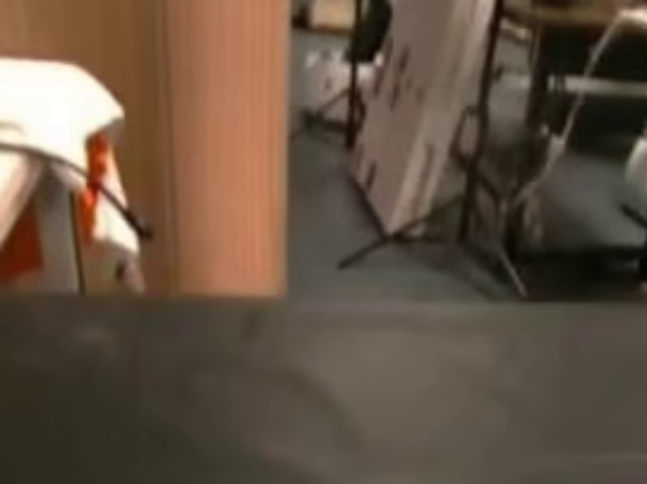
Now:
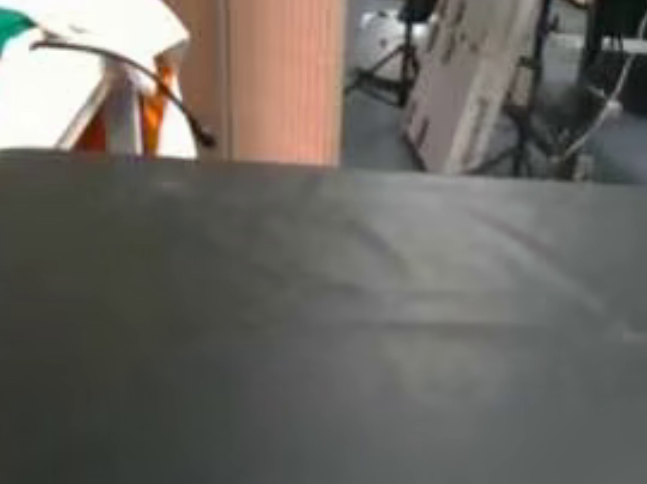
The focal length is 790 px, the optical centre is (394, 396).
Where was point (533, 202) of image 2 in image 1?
[491, 334]
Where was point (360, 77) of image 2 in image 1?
[307, 121]
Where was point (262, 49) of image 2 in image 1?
[203, 108]
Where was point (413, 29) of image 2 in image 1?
[358, 72]
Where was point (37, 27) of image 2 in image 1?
out of view
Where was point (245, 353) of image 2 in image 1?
out of view
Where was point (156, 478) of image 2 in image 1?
out of view
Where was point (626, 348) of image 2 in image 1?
out of view
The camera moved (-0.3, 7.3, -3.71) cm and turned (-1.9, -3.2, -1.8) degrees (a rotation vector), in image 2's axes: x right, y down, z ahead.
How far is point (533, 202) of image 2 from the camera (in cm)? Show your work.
In image 1: (491, 334)
Lens distortion: small
With the camera's turn undone = (491, 334) rotated by (1.9, 3.2, 1.8) degrees = (539, 311)
Parallax in y = 311 - 202 = 109 px
Pixels from centre = 311 - 396 = -85 px
Depth = (focal length * move down - pixels from centre * move ahead) / parallax = (790 * 7.3 - (-85) * (-3.71)) / 109 = (5767 - 315.35) / 109 = 5451.65 / 109 = 50.0 cm
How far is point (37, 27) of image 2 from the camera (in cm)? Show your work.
In image 1: out of view, so can't triangulate
Depth ~ 69.2 cm
